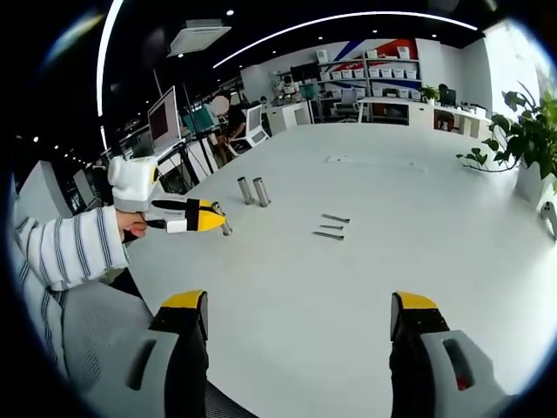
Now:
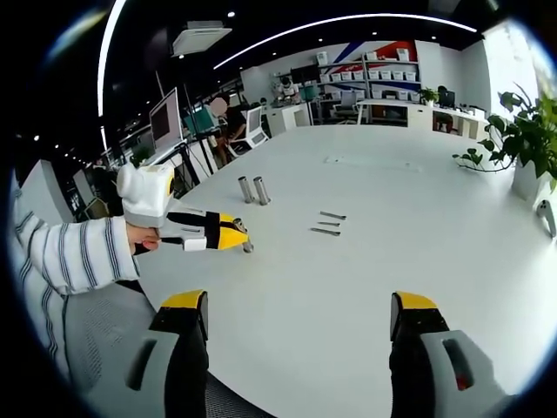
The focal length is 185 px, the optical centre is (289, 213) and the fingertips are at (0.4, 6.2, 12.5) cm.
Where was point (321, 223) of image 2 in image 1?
[324, 227]
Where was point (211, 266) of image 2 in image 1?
[209, 265]
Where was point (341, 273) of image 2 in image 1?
[345, 279]
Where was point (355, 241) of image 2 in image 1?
[358, 243]
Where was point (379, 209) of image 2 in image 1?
[383, 210]
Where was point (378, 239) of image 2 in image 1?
[382, 243]
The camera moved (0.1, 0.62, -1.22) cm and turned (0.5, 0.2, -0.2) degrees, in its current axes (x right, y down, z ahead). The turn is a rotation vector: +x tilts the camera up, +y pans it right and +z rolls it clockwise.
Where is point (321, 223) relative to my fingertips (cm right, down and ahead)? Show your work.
In image 1: (324, 227)
Lens distortion: small
With the camera's turn undone = (324, 227) rotated by (-0.5, -0.2, 0.2) degrees = (323, 229)
Shift in y = 229 - 223 = 6 px, too small to triangulate
Depth by eye ≈ 32.8 cm
Right of the camera = (x - centre x) * depth / focal length = (321 - 289) * 32.8 / 185 = 5.7 cm
Down from the camera = (y - centre y) * depth / focal length = (223 - 213) * 32.8 / 185 = 1.8 cm
From the fingertips = (right, down, depth) - fingertips = (5.7, 1.8, 32.8) - (0.4, 6.2, 12.5) = (5.3, -4.4, 20.3) cm
If I closed now, would that point be between the fingertips? no
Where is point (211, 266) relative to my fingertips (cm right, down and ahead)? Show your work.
In image 1: (209, 265)
Lens distortion: small
With the camera's turn undone = (209, 265) rotated by (-0.5, -0.2, 0.2) degrees = (208, 267)
Shift in x = 208 - 211 = -3 px, too small to triangulate
Depth by eye ≈ 29.5 cm
Right of the camera ≈ -13.9 cm
Down from the camera ≈ 9.3 cm
From the fingertips = (right, down, depth) - fingertips = (-13.9, 9.3, 29.5) - (0.4, 6.2, 12.5) = (-14.3, 3.1, 17.0) cm
If I closed now, would that point be between the fingertips? no
